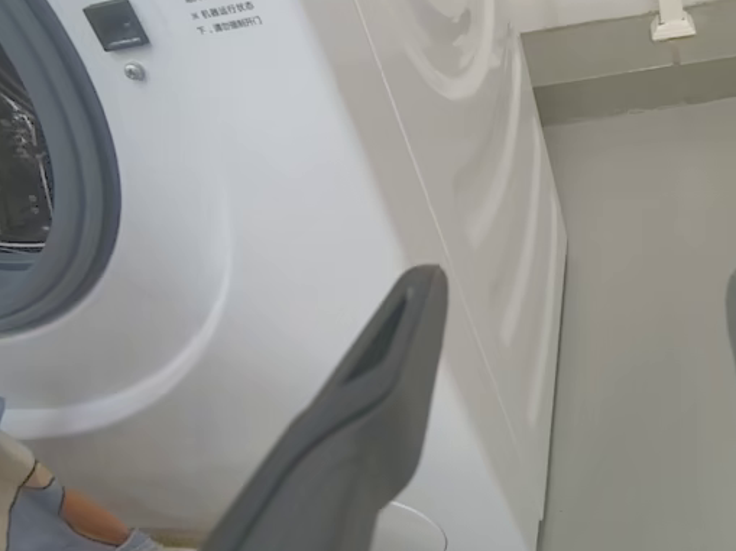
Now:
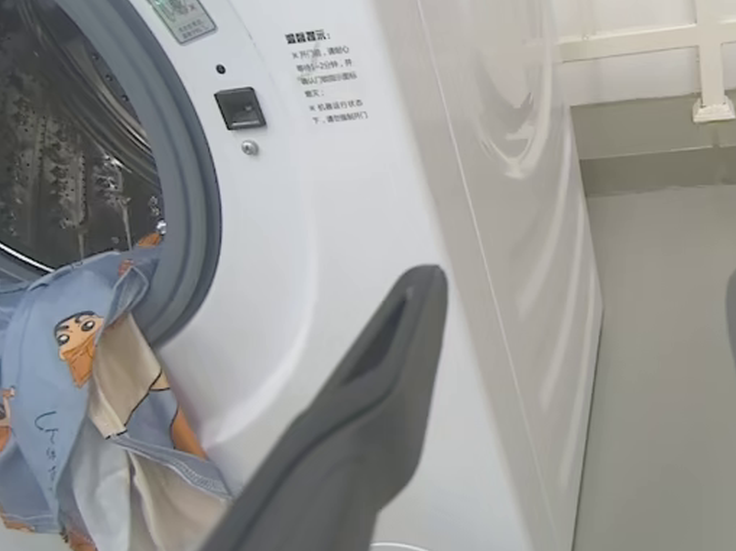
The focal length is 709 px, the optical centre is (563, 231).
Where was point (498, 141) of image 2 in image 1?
[429, 56]
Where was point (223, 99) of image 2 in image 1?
[95, 14]
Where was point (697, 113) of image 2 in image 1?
[656, 31]
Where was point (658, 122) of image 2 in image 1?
[615, 42]
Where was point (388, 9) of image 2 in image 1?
out of view
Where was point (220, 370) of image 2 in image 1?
[133, 335]
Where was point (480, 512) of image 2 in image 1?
[442, 457]
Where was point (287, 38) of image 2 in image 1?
out of view
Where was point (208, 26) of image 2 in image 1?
out of view
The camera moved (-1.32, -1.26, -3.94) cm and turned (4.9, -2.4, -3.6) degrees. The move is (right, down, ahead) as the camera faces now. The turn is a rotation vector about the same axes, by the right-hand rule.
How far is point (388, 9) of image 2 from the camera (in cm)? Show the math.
In image 1: out of view, so can't triangulate
Depth ≈ 33.8 cm
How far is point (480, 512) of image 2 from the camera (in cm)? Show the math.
In image 1: (442, 457)
Lens distortion: small
Corrected for the turn = (442, 457) rotated by (-4.9, 2.4, 3.6) degrees = (453, 517)
Disparity in x = 453 − 480 = -27 px
Pixels from centre = 453 − 563 = -110 px
Depth = (focal length × move right − pixels from centre × move ahead) / disparity = (709 × (-1.32) − (-110) × (-3.94)) / (-27) = (-935.88 − 433.4) / (-27) = -1369.28 / (-27) = 50.7 cm
